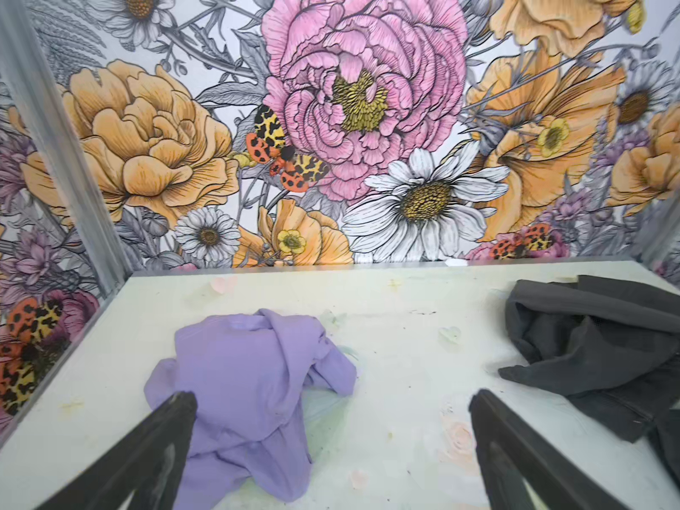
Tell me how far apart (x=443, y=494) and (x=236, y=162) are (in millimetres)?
529

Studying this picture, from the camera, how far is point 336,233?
0.61 m

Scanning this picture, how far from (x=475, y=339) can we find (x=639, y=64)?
52.4 cm

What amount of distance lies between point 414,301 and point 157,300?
1.537 feet

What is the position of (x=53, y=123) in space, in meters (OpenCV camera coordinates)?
(-0.434, -0.186, 0.418)

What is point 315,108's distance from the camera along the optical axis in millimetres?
476

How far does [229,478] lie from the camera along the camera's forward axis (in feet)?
0.95

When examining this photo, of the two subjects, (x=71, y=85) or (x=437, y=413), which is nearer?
(x=437, y=413)

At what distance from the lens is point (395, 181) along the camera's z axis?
0.56 m

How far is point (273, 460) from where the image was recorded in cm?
30.6

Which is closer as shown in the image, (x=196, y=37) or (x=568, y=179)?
(x=196, y=37)

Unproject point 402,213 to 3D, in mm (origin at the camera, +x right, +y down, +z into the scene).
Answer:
(127, -82, 595)

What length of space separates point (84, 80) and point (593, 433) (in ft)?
2.75

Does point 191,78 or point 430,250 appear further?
point 430,250

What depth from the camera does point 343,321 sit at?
0.49 meters

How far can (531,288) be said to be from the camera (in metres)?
0.52

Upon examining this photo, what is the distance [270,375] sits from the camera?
1.032 feet

